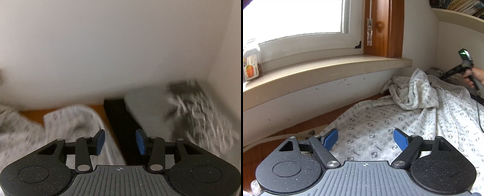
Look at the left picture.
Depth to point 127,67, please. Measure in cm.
Looks like 25.1 cm.

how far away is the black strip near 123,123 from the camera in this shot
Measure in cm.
It's roughly 20.3 cm from the lens.

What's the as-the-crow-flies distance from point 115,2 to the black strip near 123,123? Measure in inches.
I get 8.1 in.

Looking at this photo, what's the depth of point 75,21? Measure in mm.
It's roughly 170 mm from the lens.

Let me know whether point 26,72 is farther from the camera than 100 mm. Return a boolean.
true

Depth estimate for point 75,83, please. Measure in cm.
Point 75,83 sits about 24.2 cm away.

